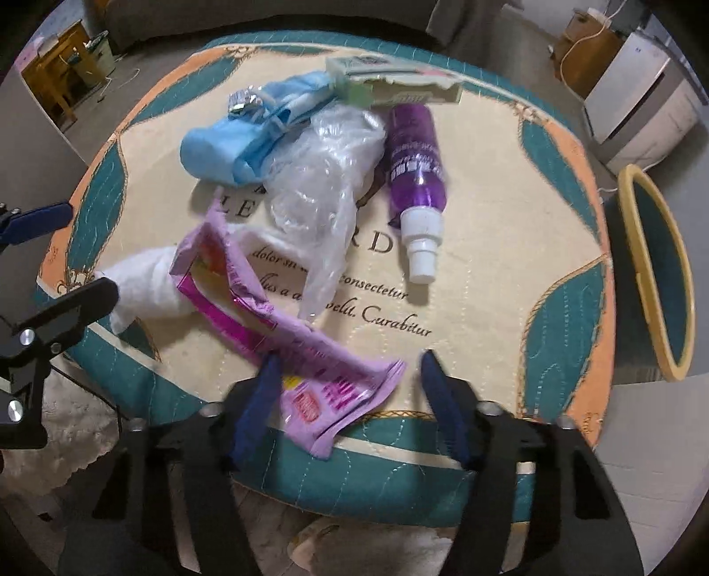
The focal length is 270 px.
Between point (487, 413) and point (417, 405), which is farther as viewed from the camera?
point (417, 405)

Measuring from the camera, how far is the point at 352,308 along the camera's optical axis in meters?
0.14

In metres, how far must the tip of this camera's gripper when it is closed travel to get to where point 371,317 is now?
0.03

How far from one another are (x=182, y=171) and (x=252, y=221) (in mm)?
82

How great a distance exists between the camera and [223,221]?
9.3 cm

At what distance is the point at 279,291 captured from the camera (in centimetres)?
14.0

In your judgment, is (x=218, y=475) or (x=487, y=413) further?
(x=487, y=413)

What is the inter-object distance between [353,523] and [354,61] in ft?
0.99

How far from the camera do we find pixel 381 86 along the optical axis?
0.12 m

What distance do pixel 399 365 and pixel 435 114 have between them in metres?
0.20

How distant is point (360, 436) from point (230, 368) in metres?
0.07

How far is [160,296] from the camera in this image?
0.342ft

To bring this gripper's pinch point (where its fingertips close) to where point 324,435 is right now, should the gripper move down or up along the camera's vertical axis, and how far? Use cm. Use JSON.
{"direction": "down", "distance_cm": 2.8}

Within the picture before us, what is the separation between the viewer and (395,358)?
0.13m

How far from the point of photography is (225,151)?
124 millimetres

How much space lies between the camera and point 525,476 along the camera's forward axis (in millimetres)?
105

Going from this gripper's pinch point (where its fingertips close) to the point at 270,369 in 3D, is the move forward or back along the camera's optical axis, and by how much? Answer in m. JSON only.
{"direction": "back", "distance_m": 0.028}

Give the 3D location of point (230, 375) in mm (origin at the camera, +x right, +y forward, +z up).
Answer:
(-60, 122, -43)

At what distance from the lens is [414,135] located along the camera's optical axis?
0.14m

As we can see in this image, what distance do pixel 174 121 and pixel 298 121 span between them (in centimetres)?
15.2

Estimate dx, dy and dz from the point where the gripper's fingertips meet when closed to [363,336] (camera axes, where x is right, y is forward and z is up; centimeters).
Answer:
(0.5, 0.6, 1.3)

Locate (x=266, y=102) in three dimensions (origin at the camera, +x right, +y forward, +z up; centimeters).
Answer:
(-4.7, 11.9, 10.3)

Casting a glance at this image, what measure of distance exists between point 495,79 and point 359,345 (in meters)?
0.31

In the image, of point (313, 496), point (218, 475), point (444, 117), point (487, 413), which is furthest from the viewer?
point (444, 117)

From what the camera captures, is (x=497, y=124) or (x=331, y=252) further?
(x=497, y=124)

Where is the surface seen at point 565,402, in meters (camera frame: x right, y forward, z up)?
(0.132, 0.118, -0.070)

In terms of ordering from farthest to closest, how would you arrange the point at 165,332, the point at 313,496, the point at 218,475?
the point at 165,332 > the point at 313,496 > the point at 218,475
